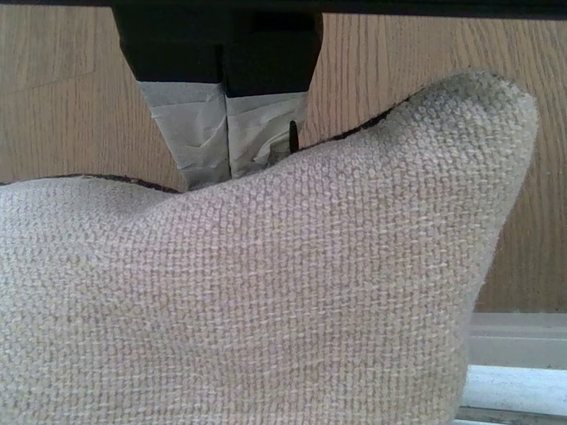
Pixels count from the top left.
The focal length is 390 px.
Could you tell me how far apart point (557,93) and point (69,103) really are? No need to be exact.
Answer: 43 centimeters
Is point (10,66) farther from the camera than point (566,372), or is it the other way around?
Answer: point (10,66)
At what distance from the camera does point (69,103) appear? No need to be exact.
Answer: 40 centimeters
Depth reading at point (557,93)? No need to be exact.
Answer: 25 centimeters
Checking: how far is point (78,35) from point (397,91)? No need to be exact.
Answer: 33 centimeters
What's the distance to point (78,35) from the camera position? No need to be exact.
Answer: 39 centimeters
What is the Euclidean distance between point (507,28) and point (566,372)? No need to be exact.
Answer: 22 centimeters
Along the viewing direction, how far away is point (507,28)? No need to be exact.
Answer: 27 centimeters
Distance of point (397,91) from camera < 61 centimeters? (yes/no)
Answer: yes
